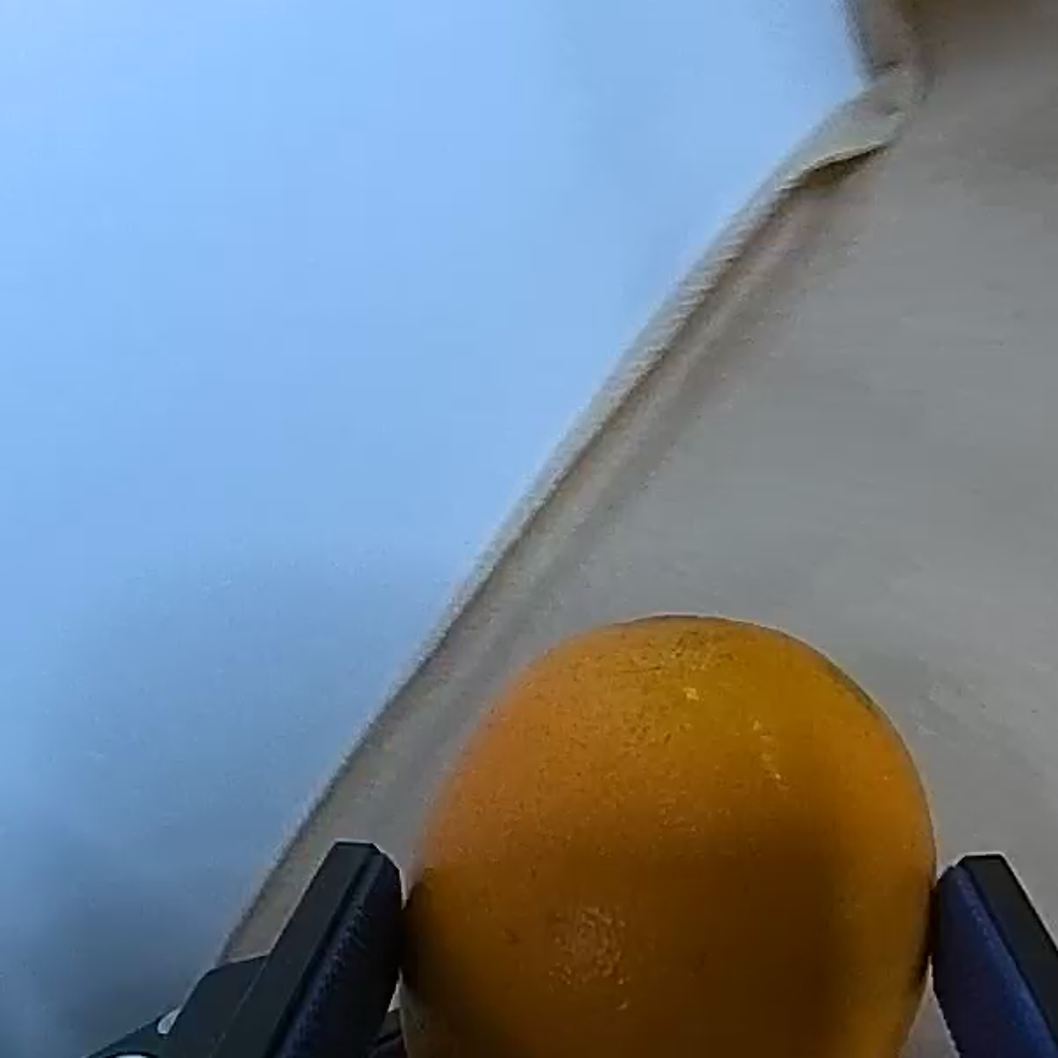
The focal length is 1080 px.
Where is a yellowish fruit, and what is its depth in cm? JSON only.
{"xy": [671, 870], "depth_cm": 10.2}
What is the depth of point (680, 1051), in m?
0.100
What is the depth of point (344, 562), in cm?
24.0
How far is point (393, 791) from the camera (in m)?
0.228
